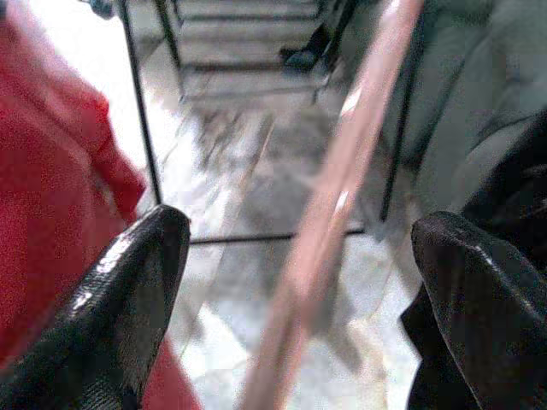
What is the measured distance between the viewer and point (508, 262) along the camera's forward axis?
2.64 inches

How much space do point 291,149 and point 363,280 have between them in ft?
1.514

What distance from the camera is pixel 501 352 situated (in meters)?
0.065

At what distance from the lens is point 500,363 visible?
0.066 meters

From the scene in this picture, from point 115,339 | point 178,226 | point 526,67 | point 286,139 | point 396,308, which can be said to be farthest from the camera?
point 286,139

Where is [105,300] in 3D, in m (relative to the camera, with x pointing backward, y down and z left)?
(-0.061, 0.018, 0.030)

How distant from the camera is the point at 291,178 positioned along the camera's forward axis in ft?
3.292

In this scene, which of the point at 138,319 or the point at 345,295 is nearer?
the point at 138,319

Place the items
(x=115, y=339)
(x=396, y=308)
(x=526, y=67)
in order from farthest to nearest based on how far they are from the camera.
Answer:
(x=396, y=308), (x=526, y=67), (x=115, y=339)

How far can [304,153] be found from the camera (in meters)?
1.063

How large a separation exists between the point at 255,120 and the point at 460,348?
1.112m

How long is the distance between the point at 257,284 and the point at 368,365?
0.293 m

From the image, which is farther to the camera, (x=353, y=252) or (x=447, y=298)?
(x=353, y=252)

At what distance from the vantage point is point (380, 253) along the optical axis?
2.825ft

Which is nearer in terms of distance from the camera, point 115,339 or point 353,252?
point 115,339

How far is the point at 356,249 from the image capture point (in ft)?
2.826

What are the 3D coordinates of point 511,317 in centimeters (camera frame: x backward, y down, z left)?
(-6.2, 2.1, -4.3)

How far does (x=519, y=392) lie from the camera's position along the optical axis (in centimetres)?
6.2

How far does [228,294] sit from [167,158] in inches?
18.42

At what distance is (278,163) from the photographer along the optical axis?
1033mm

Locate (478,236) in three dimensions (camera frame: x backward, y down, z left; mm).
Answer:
(-76, 8, -46)

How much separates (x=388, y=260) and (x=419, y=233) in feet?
2.651

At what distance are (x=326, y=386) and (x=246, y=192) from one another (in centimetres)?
51.9
